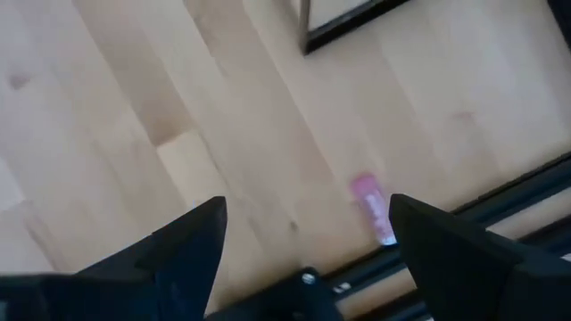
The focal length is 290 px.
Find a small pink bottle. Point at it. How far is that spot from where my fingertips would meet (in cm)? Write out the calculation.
Where the fingertips would meet: pixel (313, 208), depth ≈ 10.9 cm
Small pink bottle: pixel (366, 187), depth ≈ 28.0 cm
Ahead = object depth − fingertip depth = 28.0 − 10.9 = 17.1 cm
Right of the fingertips ≈ 6.7 cm
Down from the fingertips ≈ 0.9 cm
Straight-line distance = √(ahead² + right² + down²) = √(17.1² + 6.7² + 0.9²) = 18.4 cm
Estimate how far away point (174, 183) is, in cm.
28.8
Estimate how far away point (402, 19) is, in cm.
26.3
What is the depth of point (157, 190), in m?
0.29
